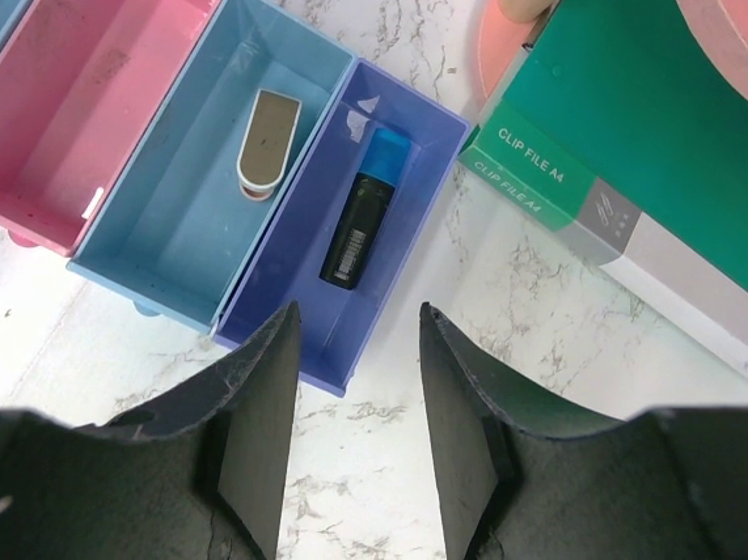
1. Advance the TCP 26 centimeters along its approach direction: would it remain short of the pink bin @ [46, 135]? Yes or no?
No.
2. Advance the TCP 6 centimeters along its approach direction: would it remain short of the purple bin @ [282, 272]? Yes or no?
Yes.
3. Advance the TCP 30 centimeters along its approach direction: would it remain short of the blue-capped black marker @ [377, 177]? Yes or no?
No.
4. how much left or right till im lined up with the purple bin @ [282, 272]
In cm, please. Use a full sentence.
The side offset from the fingertips to the purple bin @ [282, 272] works out to 5.1 centimeters to the left.
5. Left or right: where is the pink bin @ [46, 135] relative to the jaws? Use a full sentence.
In this image, the pink bin @ [46, 135] sits on the gripper's left.
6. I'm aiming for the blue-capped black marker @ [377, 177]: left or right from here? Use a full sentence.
The side of the gripper that the blue-capped black marker @ [377, 177] is on is the right.
